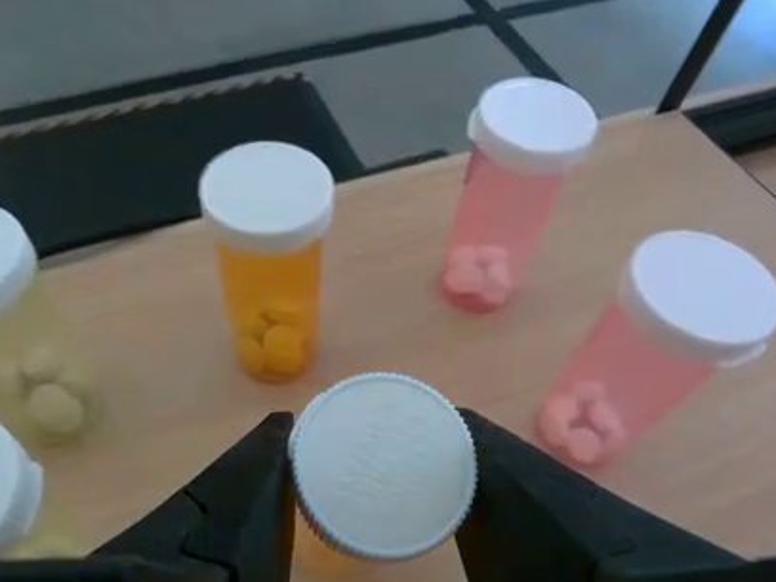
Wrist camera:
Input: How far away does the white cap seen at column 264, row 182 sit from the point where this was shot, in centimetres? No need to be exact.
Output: I'd estimate 12 cm.
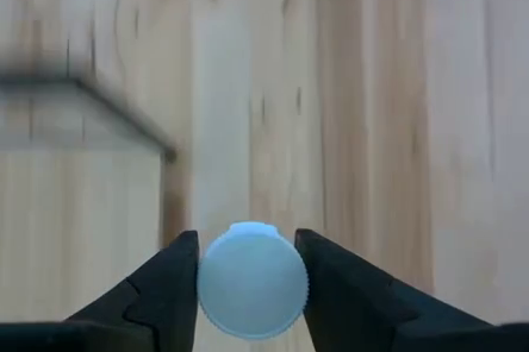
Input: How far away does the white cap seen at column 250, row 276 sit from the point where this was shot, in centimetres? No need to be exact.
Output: I'd estimate 9 cm.
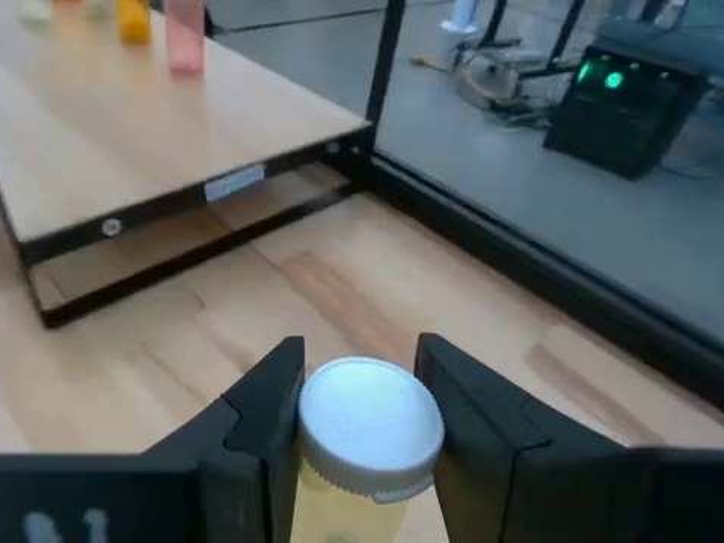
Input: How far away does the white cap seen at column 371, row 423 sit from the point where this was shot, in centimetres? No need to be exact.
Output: I'd estimate 8 cm.
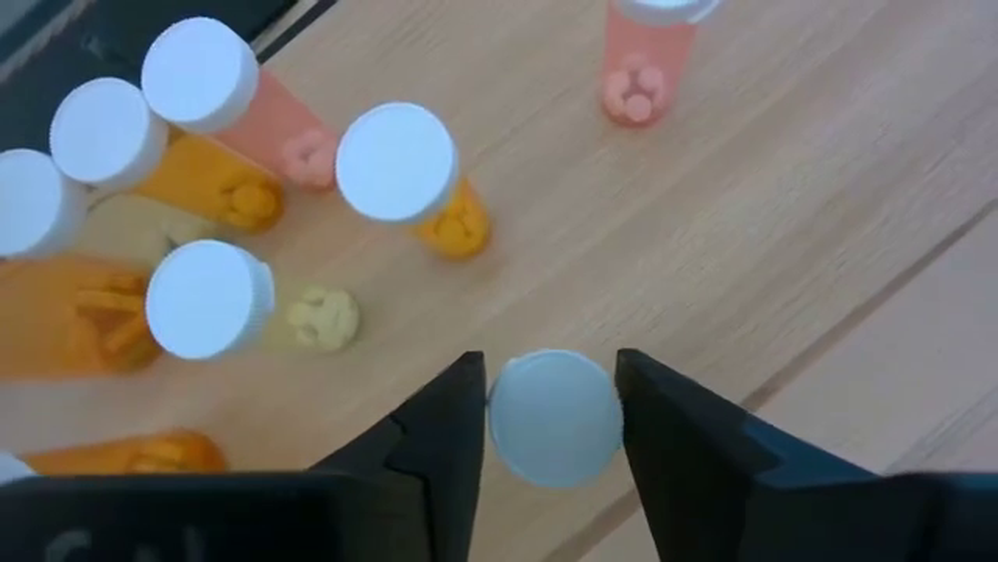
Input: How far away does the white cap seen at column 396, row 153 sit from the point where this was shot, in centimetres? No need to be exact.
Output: I'd estimate 11 cm.
